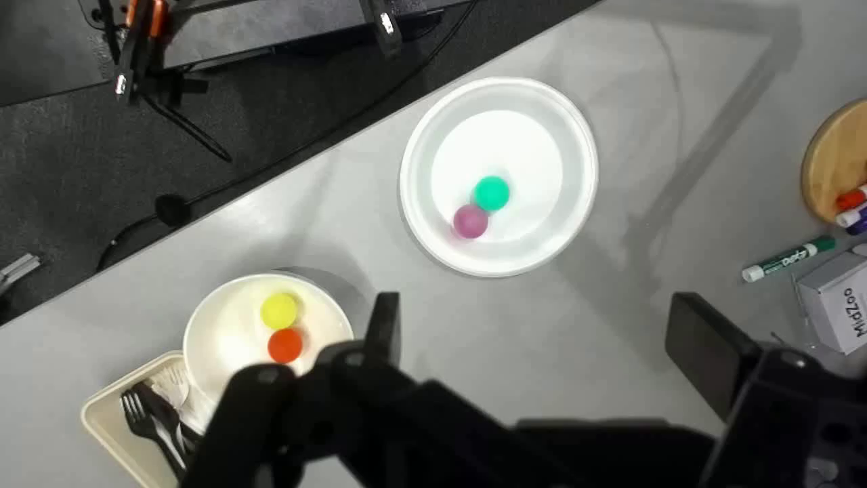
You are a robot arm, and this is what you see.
Query: Hey, quick one: which is bigger in the real world, the white bowl @ (504, 129) or the green ball @ (492, 188)?
Result: the white bowl
Query: Is the yellow ball @ (278, 312) more than 2 cm wide from edge to edge? True or false?
Result: true
Query: To put the yellow ball @ (278, 312) where the green ball @ (492, 188) is, should it go right or left in the photo?
Result: right
Query: Keeping the yellow ball @ (278, 312) where it is, which way must the white bowl @ (504, 129) be moved to reach it, right or left?
Result: left
Query: From the green ball @ (492, 188), is the yellow ball @ (278, 312) down or up in the frame?
Result: down
